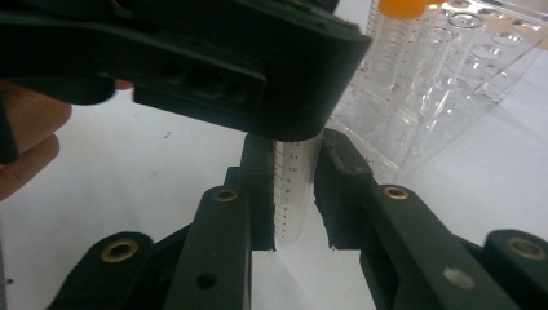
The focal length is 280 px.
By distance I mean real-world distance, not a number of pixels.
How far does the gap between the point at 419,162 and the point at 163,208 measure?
0.188m

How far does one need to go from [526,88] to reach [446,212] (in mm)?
171

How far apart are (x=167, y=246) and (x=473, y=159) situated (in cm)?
22.9

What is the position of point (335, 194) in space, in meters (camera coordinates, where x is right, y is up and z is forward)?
(0.017, -0.011, 0.079)

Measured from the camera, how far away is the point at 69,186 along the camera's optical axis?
21.2 cm

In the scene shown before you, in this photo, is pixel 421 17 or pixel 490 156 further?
pixel 490 156

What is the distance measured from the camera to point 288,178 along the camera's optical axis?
0.093 metres

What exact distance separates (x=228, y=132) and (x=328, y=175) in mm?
169

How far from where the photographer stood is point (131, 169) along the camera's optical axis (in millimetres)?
220

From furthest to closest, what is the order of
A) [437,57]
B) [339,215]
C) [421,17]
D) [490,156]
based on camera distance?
1. [490,156]
2. [437,57]
3. [421,17]
4. [339,215]

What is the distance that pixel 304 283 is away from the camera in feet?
0.531

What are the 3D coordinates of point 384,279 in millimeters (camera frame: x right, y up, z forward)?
(26, -30, 66)

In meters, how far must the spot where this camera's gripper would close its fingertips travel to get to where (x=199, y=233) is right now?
0.060

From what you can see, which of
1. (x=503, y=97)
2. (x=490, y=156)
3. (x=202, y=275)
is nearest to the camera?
(x=202, y=275)

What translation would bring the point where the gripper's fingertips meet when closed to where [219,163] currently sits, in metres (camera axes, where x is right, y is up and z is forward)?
(-0.052, 0.000, 0.108)

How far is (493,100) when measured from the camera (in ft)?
0.785

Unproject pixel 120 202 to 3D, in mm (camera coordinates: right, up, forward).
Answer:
(-110, -34, 202)

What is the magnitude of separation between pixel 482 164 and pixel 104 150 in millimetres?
298

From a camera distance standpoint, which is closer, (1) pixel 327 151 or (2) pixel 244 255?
(2) pixel 244 255

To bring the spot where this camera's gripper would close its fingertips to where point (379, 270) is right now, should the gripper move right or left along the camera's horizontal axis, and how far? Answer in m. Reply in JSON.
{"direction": "right", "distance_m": 0.017}

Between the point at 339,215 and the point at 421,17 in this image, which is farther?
the point at 421,17

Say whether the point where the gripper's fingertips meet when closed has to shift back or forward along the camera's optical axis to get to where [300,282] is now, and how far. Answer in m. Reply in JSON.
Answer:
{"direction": "forward", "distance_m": 0.050}

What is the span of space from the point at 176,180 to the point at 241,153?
0.175ft

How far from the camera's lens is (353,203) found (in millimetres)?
77

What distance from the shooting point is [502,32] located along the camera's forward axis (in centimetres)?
19.7

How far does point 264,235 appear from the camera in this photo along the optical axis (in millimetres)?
79

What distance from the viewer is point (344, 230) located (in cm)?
8.0
